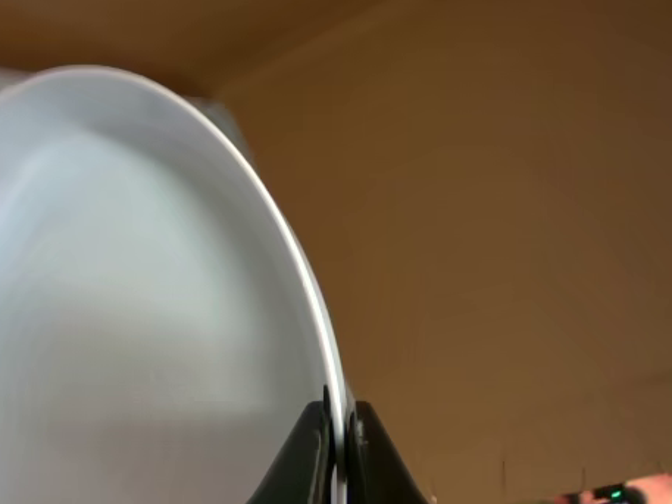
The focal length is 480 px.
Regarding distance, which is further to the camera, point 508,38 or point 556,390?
point 556,390

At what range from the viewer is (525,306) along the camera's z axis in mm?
687

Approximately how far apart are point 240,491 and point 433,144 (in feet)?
2.05

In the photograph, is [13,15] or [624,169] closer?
[13,15]

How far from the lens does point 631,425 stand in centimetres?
67.3

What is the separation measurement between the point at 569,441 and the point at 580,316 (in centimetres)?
19.5

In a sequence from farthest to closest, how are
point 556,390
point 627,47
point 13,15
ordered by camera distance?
point 556,390 > point 627,47 > point 13,15

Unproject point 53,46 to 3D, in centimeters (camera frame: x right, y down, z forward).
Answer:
(-29.1, -21.2, 49.5)

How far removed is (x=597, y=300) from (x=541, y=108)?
278 mm

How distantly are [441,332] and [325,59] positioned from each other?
443mm

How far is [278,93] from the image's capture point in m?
0.73

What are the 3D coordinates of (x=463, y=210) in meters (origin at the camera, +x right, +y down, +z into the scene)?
(0.186, -0.059, 0.688)

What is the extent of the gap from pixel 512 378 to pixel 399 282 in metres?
0.22

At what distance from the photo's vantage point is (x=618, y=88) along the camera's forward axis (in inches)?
23.87

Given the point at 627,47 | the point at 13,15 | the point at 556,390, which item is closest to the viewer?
the point at 13,15

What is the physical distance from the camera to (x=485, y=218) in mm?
682

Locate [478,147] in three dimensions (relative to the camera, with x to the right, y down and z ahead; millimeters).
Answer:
(201, -147, 668)

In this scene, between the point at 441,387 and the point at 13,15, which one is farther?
the point at 441,387

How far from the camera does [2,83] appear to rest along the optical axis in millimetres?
289

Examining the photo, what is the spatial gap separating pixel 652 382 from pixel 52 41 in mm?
855

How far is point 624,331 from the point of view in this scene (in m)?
0.66

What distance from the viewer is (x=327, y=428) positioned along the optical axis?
0.264ft

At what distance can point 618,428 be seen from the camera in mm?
679
